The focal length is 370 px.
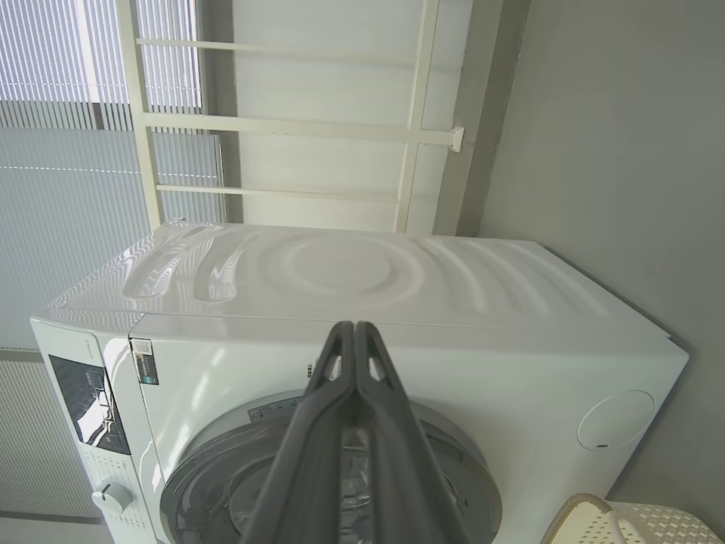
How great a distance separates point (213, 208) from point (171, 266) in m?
0.704

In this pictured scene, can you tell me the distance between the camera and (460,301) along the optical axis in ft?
1.659

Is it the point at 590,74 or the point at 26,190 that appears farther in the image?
the point at 26,190

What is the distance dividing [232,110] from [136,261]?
2.381ft

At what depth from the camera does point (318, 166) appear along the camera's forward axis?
3.764 ft

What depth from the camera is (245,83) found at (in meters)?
1.064

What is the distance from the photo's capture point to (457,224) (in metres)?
1.072

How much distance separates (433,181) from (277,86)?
55.6 cm

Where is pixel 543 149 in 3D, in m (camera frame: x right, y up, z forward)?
(0.380, 0.257, 0.790)

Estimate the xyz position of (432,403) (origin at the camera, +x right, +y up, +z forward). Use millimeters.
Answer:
(82, -154, 442)

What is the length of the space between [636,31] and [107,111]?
129.2 cm

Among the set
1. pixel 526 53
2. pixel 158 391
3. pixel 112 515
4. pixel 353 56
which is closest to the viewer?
pixel 158 391

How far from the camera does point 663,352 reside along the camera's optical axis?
0.430 metres

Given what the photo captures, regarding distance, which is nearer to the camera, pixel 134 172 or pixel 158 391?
pixel 158 391

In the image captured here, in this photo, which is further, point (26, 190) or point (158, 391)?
point (26, 190)

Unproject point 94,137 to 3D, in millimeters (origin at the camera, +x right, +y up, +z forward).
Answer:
(-832, 418, 1088)

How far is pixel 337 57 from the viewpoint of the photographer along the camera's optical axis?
1052 millimetres

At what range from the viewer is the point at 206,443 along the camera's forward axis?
0.414 meters

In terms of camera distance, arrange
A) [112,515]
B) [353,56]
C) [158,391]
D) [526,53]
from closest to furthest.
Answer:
[158,391]
[112,515]
[526,53]
[353,56]

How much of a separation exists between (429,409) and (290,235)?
1.337ft

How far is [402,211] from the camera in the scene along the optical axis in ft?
3.787

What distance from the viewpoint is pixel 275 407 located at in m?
0.432

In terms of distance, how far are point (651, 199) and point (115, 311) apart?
0.709m
